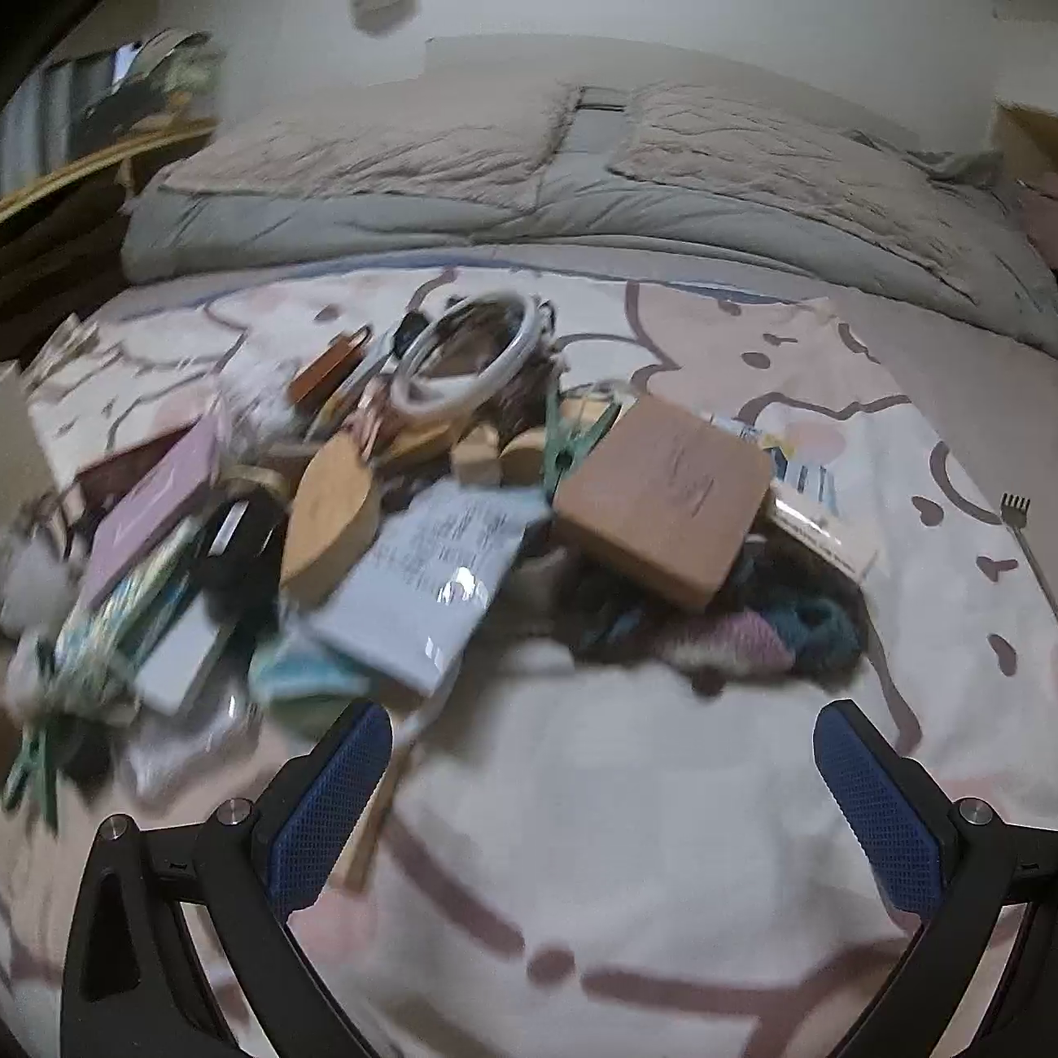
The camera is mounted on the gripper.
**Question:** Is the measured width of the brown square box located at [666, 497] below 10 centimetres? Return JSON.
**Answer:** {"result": true}

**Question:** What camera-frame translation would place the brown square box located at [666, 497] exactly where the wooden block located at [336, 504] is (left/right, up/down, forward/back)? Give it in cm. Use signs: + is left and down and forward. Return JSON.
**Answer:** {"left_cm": 11.3, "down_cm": 0.2, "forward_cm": -1.6}

